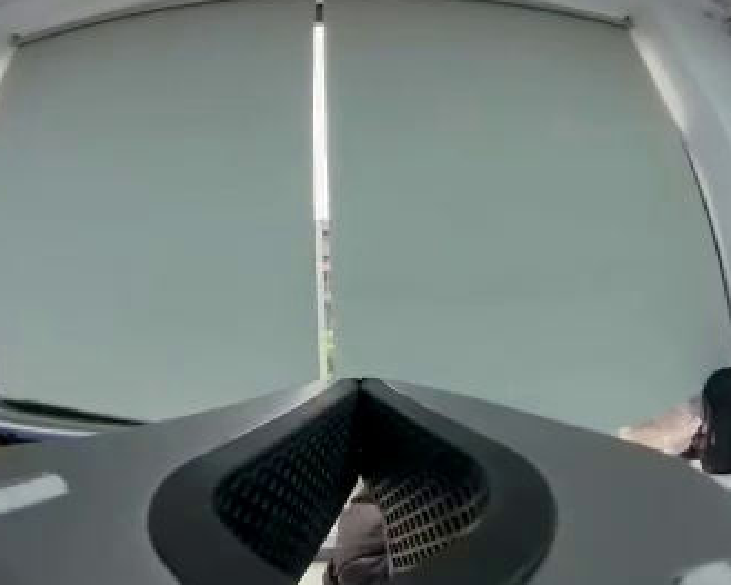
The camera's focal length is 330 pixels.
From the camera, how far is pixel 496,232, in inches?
41.1 in

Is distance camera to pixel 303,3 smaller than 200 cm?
yes

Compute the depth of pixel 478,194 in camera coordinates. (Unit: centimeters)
105.3 cm

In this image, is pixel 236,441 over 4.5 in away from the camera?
no

